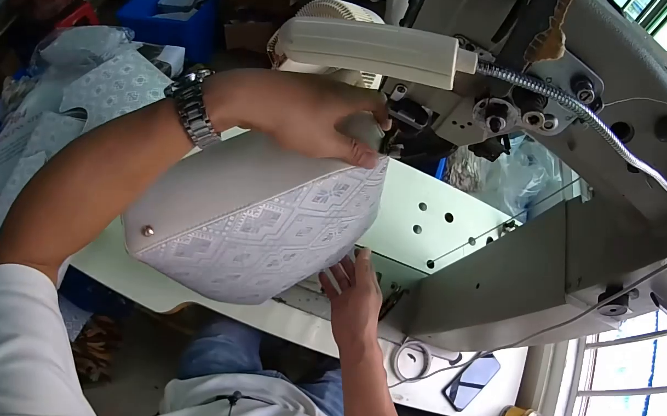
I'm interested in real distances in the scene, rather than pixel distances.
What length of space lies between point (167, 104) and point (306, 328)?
567 millimetres

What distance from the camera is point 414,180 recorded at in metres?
0.864

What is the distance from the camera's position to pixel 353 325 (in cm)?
44.6

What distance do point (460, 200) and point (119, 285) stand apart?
1172mm

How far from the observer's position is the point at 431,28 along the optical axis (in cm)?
16.1

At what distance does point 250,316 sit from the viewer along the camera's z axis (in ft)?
2.155

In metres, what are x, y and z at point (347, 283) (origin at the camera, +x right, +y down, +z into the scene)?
(0.025, 0.125, 0.552)

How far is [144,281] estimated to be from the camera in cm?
107.2

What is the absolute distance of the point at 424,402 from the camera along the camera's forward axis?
2.113 ft

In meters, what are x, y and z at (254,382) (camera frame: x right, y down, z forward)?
(-0.143, 0.320, 0.550)

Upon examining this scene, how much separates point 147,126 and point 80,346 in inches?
49.85

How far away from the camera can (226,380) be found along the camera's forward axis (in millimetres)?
536

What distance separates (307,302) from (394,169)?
40.8 centimetres

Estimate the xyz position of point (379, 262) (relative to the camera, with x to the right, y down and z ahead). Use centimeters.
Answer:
(10.6, 12.4, 76.7)

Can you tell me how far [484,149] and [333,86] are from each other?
15.2cm

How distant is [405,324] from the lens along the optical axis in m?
0.710

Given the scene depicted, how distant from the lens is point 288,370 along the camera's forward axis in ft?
3.777

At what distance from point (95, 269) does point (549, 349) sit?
1.447m
